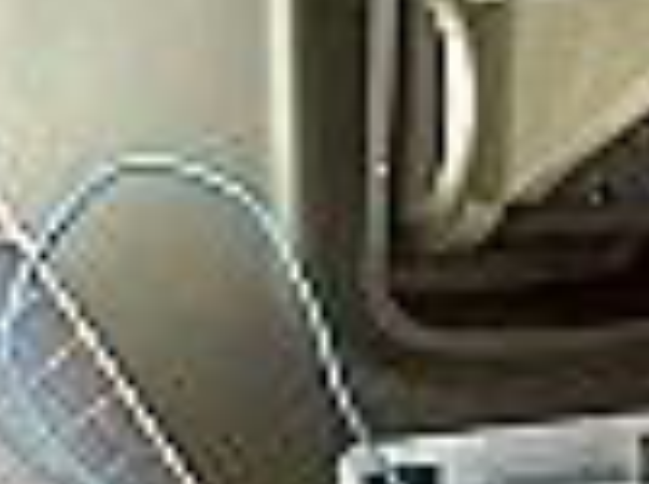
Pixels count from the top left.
- Distance (point x=276, y=150, point x=605, y=314) (mm): 184
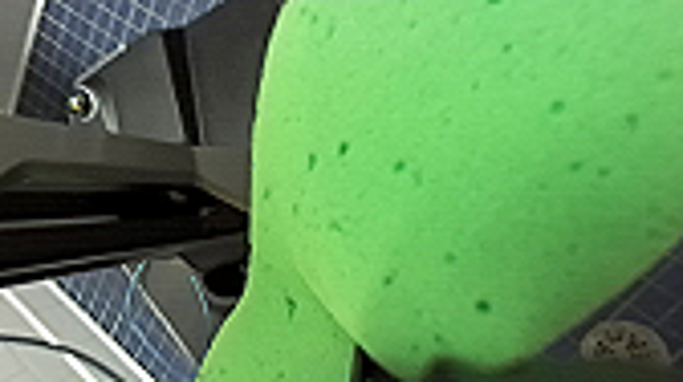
- Distance (point x=63, y=26, point x=136, y=339) (mm): 881
